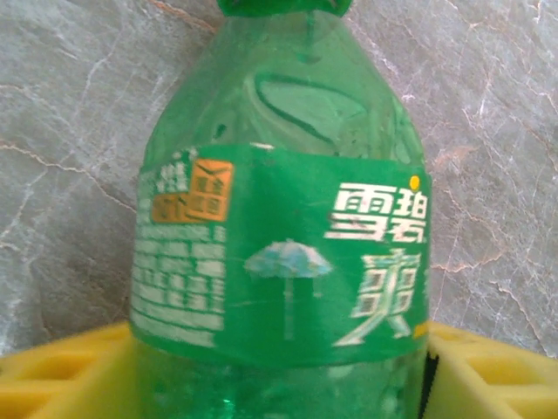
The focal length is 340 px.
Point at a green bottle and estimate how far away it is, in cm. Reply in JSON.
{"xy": [280, 272], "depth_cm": 5.8}
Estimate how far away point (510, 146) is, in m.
0.158
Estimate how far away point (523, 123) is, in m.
0.162
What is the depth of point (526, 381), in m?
0.066
